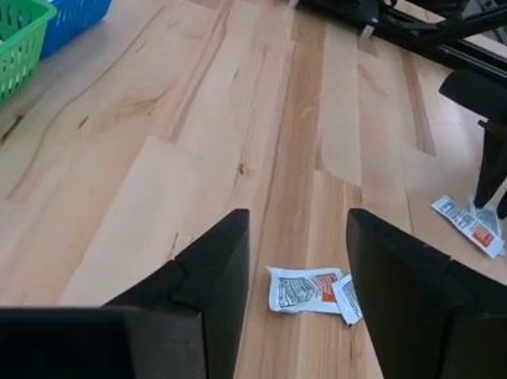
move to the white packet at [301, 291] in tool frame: 13 millimeters right, then 108 millimeters down, then 112 millimeters forward
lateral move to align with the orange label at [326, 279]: 31 millimeters right
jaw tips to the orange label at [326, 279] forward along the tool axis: 126 millimeters
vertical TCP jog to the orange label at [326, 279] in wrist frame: 109 millimeters down
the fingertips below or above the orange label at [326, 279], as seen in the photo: above
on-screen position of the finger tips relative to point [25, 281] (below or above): above
